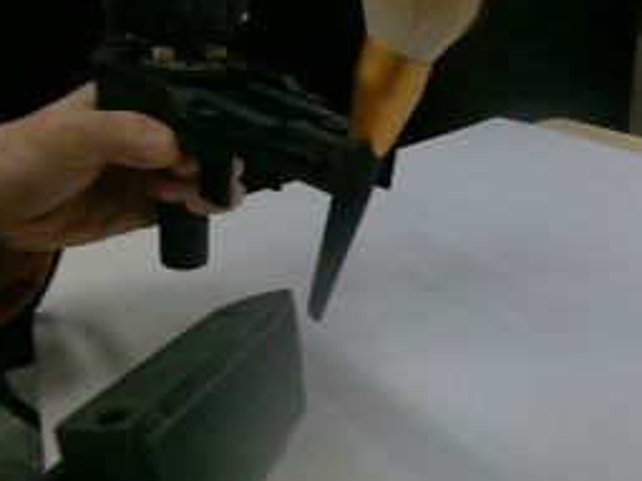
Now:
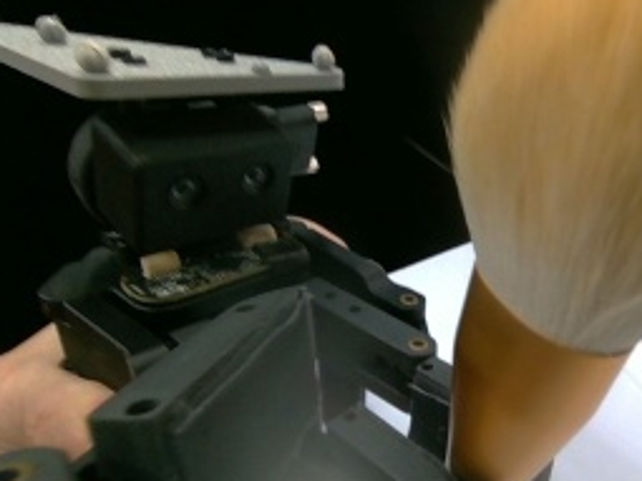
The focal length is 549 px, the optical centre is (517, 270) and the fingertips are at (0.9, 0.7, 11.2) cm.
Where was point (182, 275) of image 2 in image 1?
[176, 62]
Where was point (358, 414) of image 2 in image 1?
[296, 126]
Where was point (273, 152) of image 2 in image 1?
out of view
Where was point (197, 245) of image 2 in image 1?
[183, 47]
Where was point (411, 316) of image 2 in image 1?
[317, 102]
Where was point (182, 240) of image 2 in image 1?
[176, 42]
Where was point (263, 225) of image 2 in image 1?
[218, 46]
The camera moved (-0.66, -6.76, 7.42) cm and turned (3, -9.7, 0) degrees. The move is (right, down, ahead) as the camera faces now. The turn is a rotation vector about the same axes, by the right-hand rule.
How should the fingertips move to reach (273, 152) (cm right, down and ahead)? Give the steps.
In image 1: out of view, so can't triangulate
Depth ≈ 15.4 cm
Right of the camera = (x - centre x) × depth / focal length = (273 - 517) × 15.4 / 549 = -6.8 cm
Down from the camera = (y - centre y) × depth / focal length = (152 - 270) × 15.4 / 549 = -3.3 cm
Offset = (right, down, depth) - fingertips = (-6.8, -3.3, 15.4) - (0.9, 0.7, 11.2) = (-7.7, -4.0, 4.2) cm
Is that point where the fingertips would close? no
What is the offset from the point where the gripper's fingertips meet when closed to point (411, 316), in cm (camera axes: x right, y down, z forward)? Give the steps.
In image 1: (317, 102)
Lens distortion: small
Without the rotation = (317, 102) rotated by (-3, 9.7, 0) degrees = (419, 140)
Shift in y = 140 - 316 = -176 px
Pixels from centre = 140 - 270 = -130 px
Depth = (focal length × move down - pixels from centre × move ahead) / shift = (549 × (-6.76) - (-130) × 7.42) / (-176) = (-3711.24 - (-964.6)) / (-176) = -2746.64 / (-176) = 15.6 cm
Right of the camera = (x - centre x) × depth / focal length = (411 - 517) × 15.6 / 549 = -3.0 cm
Down from the camera = (y - centre y) × depth / focal length = (316 - 270) × 15.6 / 549 = 1.3 cm
Offset = (right, down, depth) - fingertips = (-3.0, 1.3, 15.6) - (0.9, 0.7, 11.2) = (-3.9, 0.6, 4.4) cm
Is that point where the fingertips would close? no
